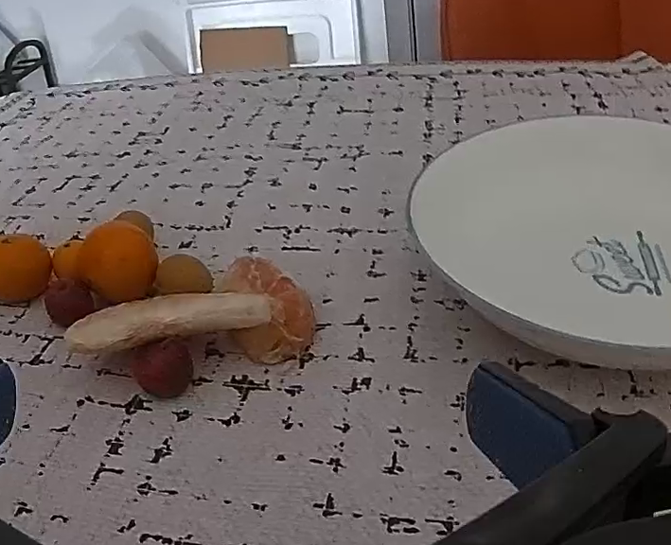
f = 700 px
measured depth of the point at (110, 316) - 29.0 cm
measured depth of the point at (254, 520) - 23.0 cm
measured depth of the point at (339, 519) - 22.9 cm
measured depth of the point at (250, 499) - 23.9 cm
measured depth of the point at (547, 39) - 76.8 cm
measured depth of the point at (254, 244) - 37.9 cm
